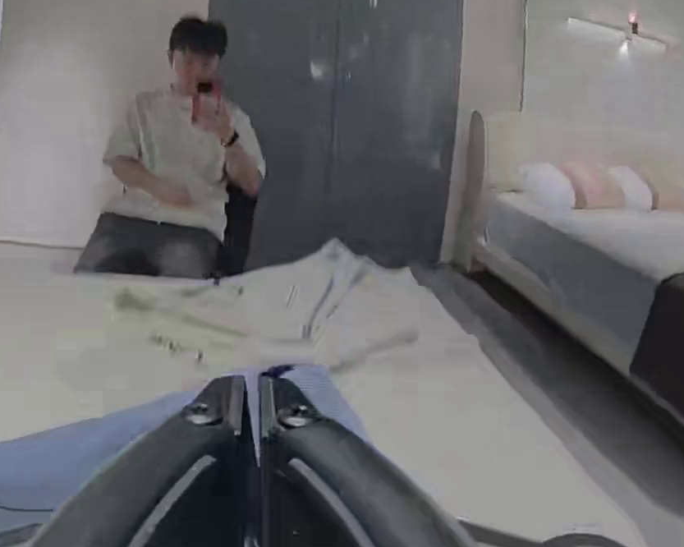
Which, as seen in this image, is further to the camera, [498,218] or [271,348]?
[498,218]

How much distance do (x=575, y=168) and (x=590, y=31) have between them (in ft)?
3.473

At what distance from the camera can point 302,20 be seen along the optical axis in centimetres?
219.3

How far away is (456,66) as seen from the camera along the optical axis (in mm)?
2461

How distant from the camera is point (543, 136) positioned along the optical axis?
97.86 inches

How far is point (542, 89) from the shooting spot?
2583 mm

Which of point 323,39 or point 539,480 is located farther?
point 323,39

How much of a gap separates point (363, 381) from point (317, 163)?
1955 millimetres

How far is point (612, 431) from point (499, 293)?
114.9 cm

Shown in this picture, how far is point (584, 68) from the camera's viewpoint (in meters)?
2.593

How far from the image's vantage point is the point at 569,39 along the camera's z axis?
98.70 inches

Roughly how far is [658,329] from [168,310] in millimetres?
1419

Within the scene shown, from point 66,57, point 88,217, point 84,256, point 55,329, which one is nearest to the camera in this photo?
point 55,329

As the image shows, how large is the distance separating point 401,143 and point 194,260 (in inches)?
67.55

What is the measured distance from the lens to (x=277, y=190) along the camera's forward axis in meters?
2.488

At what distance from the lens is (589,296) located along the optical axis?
1.668 metres

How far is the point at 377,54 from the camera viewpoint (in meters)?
2.345

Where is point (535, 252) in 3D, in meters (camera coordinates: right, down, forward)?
(0.894, -0.068, 2.062)

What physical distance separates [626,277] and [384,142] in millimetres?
1513

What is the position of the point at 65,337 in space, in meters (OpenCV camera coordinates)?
(-0.440, 0.122, 0.668)

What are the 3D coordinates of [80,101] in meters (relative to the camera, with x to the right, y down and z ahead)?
(-1.359, -0.869, 2.044)

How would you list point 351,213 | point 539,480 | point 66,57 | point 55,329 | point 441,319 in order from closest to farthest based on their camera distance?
point 539,480 → point 55,329 → point 441,319 → point 66,57 → point 351,213

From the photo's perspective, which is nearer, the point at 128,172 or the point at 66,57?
the point at 128,172
